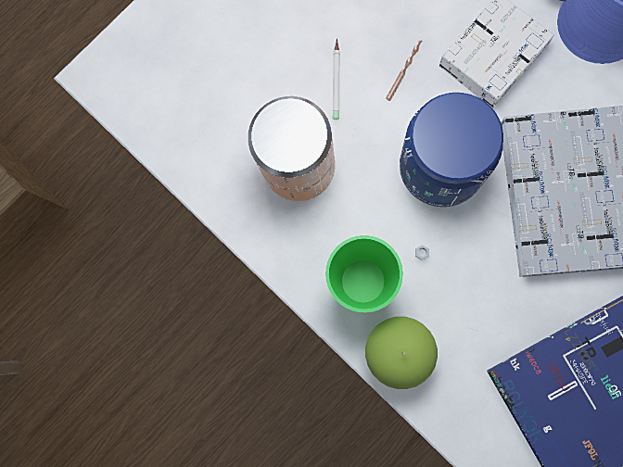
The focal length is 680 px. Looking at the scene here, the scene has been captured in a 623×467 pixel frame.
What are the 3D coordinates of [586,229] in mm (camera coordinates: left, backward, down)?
(-263, -651, -4)

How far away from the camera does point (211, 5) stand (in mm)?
736

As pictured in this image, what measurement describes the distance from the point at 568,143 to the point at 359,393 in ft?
2.927

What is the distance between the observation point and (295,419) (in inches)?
56.50

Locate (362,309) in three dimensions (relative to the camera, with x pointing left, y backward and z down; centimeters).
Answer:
(-4.4, -59.2, 6.6)

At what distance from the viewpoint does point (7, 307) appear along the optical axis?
1512 millimetres

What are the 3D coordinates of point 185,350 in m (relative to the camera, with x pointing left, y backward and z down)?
(0.271, -1.472, 0.253)

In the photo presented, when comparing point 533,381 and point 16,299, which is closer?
point 533,381

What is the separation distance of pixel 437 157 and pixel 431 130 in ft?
0.080

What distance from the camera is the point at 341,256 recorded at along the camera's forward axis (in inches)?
24.68

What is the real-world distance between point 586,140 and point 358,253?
0.250 metres

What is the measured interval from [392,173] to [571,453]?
314mm

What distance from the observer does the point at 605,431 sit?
0.627 meters

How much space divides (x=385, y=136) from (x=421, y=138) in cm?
11.4

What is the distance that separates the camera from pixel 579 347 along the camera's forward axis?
0.640m

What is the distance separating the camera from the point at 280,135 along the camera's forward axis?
594 millimetres

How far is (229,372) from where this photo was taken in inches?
57.43

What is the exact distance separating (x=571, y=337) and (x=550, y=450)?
10.6cm

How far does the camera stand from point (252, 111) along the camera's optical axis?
0.714 m
